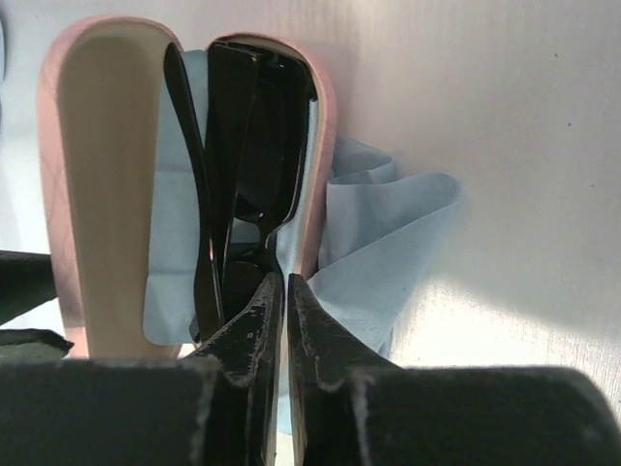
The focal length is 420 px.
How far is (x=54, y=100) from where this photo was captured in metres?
0.111

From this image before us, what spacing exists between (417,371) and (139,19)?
12.8 centimetres

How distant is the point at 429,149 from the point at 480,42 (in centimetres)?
3.2

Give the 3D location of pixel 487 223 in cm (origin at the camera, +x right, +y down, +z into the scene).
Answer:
(5.3, -0.3, 12.8)

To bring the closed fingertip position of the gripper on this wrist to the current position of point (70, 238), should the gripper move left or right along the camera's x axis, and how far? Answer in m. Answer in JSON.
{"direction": "left", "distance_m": 0.067}

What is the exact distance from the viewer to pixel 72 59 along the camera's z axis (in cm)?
11.1

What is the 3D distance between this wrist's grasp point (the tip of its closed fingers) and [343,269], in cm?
2.2

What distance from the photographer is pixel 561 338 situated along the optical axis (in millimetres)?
125

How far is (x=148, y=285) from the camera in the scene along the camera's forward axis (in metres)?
0.152

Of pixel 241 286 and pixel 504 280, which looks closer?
pixel 504 280

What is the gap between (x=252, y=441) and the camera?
2.22 inches

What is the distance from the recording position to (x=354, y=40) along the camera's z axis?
0.137m

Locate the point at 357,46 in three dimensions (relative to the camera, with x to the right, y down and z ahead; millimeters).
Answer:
(15, -61, 137)

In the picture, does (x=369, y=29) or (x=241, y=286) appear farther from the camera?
(x=241, y=286)

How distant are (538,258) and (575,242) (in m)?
0.011

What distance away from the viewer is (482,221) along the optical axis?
5.09 inches

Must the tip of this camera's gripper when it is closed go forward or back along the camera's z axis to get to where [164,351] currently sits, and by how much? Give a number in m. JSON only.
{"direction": "forward", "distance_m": 0.019}

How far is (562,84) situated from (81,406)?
4.84 inches

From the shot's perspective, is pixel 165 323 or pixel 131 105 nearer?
pixel 131 105

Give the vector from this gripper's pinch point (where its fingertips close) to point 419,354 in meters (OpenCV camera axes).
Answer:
(0.050, 0.028, 0.007)

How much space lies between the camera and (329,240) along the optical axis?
0.504ft

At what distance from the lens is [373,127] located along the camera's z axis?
5.55 inches

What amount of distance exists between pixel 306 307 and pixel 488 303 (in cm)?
6.4

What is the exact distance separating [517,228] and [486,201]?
0.012m

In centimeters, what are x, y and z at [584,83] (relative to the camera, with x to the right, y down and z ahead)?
(6.7, -3.7, 10.5)
